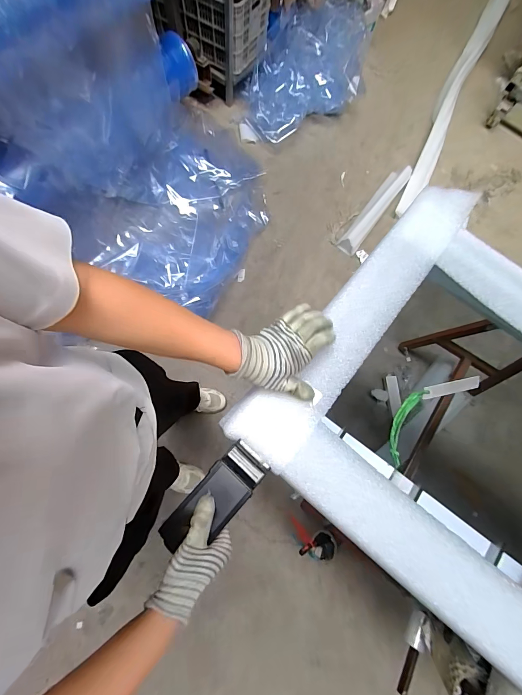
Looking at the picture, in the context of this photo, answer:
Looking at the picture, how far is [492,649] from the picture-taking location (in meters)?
0.39

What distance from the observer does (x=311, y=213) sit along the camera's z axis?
1.70 m

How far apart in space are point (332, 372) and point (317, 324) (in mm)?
83

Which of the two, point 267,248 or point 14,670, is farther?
point 267,248

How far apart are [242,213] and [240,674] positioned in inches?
73.03

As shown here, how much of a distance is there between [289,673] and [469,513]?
2.895ft

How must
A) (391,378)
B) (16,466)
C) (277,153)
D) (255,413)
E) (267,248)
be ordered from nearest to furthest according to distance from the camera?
(16,466) < (255,413) < (391,378) < (267,248) < (277,153)

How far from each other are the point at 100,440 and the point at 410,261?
0.52 m

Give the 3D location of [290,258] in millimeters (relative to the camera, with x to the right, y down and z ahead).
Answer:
(145, -441, 1599)

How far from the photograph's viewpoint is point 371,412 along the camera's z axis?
1381mm

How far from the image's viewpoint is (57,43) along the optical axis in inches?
40.46

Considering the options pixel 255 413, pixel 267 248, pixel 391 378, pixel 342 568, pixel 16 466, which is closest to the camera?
pixel 16 466

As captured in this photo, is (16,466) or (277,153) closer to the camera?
(16,466)

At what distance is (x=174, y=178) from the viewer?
1599mm

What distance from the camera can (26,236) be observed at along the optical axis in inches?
9.53

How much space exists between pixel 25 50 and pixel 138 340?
118.7 cm

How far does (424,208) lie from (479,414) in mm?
1316

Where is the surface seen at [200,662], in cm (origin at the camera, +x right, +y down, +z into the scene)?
(-21.2, 111.0, 113.1)

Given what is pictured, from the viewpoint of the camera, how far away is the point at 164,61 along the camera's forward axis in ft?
4.64

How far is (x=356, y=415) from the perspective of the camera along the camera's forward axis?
140.5 centimetres

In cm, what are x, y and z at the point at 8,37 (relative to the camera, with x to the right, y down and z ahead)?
(-71.9, -88.6, 91.7)

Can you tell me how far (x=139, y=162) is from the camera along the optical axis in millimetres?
1464

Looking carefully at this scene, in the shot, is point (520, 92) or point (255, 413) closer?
point (255, 413)
